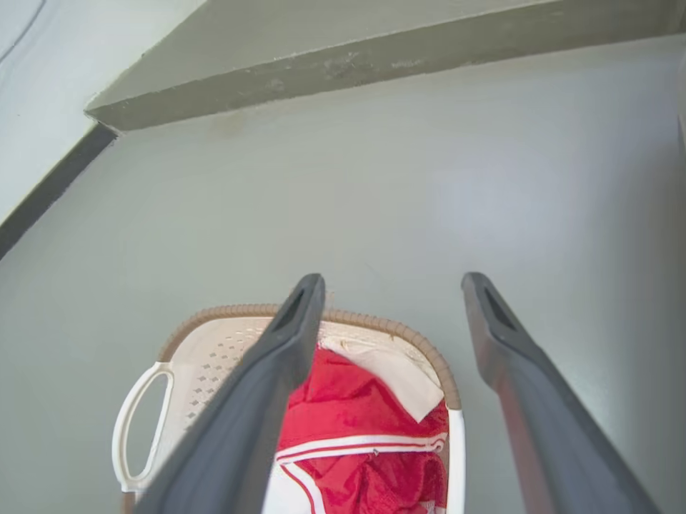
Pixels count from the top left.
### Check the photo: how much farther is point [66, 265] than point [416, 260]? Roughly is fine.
Around 320 mm, I think.

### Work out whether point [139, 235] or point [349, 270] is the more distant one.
Point [139, 235], it's more distant.

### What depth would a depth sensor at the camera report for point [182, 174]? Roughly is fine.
Close to 708 mm.

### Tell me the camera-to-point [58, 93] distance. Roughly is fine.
The depth is 677 mm.

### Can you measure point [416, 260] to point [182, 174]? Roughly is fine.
~515 mm

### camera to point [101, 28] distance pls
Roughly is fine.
I'd estimate 638 mm.

